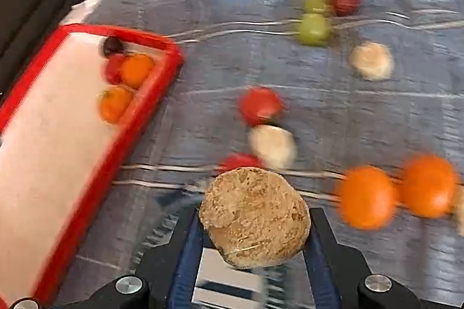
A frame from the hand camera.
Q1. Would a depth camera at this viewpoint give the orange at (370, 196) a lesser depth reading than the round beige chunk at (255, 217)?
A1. No

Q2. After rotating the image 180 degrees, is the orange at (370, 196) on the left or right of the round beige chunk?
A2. Left

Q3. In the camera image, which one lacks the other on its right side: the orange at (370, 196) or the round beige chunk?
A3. The orange

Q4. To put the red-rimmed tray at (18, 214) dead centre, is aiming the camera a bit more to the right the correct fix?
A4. No

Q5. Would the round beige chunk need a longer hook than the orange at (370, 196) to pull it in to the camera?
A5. No

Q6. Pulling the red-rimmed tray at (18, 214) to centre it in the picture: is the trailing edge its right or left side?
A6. Left

